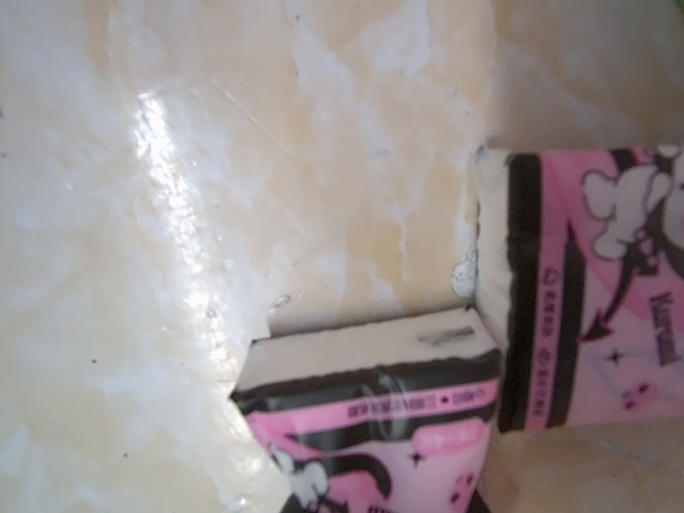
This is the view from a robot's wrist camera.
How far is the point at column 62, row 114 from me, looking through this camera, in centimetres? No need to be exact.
~10 cm
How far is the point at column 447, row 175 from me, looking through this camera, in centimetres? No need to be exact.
~10 cm
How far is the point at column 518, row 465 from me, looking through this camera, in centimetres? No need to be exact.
~11 cm
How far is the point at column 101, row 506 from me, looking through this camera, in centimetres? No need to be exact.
~12 cm
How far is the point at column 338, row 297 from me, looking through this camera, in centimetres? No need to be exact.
~10 cm
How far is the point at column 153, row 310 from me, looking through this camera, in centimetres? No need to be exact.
~11 cm
